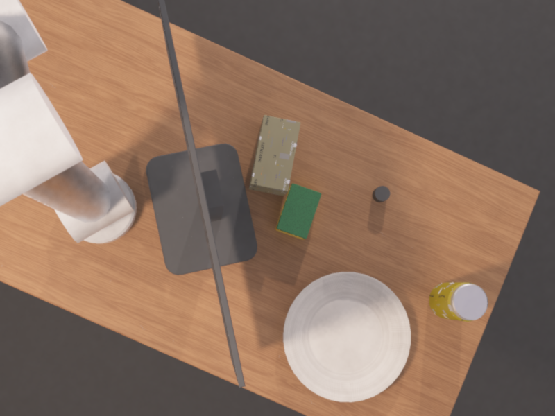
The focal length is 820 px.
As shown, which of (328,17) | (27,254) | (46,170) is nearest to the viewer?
(46,170)

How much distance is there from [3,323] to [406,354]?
1287mm

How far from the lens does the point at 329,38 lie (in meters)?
2.436

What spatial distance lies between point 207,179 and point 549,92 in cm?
160.0

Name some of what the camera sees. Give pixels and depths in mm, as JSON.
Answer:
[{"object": "sponge", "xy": [298, 211], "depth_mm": 1464}, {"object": "box", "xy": [275, 155], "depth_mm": 1430}, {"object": "plate", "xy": [347, 337], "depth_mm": 1483}, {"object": "jar", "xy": [458, 301], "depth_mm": 1362}]

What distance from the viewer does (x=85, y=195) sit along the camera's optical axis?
108.1 centimetres

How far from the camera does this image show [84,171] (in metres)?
1.039

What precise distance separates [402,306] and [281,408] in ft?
3.138

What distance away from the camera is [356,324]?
148.7cm

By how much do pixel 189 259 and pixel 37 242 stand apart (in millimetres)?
274

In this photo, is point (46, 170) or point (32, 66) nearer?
point (46, 170)

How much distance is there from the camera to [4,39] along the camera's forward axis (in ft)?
2.982

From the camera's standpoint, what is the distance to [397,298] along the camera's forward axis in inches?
58.14

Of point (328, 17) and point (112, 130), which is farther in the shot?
point (328, 17)

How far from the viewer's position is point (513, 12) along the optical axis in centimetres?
249.2

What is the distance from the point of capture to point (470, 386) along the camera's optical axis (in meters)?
2.372

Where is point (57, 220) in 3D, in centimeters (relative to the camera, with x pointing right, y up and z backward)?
(-39.4, -2.3, -146.4)

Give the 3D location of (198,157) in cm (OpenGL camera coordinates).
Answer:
(-14.4, 9.2, -148.6)
